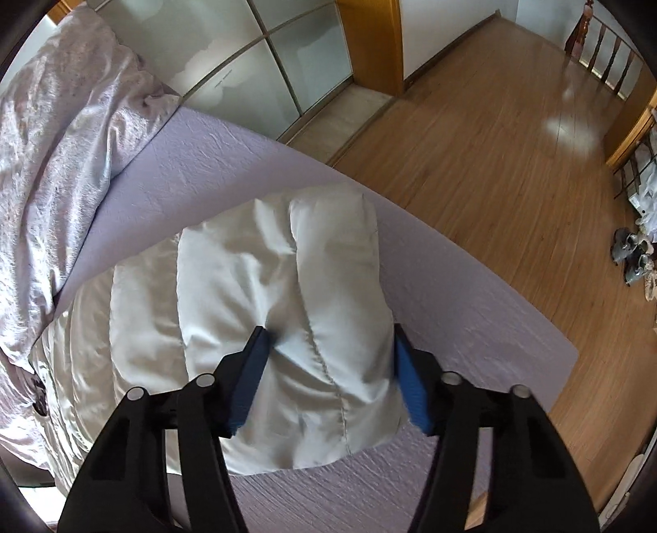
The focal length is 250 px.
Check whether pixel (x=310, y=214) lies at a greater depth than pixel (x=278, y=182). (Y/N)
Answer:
N
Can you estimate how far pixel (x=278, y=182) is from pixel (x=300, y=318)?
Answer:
4.5 inches
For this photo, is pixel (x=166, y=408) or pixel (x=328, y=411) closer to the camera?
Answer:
pixel (x=166, y=408)
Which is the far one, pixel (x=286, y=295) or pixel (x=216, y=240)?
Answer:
pixel (x=216, y=240)
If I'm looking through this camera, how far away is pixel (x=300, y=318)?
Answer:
4.5 inches
